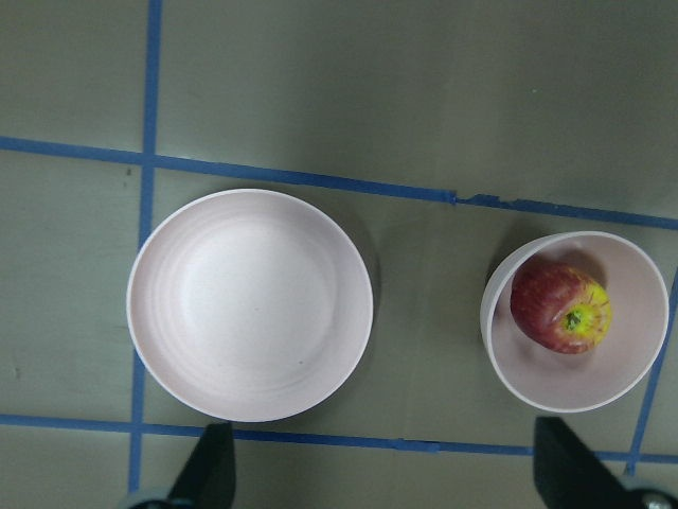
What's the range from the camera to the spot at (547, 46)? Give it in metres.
It's roughly 0.407m from the lens.
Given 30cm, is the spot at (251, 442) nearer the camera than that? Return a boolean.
false
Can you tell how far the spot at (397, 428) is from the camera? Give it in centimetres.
The depth is 46.7cm.
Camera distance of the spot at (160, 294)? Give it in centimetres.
I'd estimate 41.3cm.
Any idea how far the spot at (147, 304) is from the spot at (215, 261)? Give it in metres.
0.066m
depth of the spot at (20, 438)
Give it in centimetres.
Roughly 43.8cm.
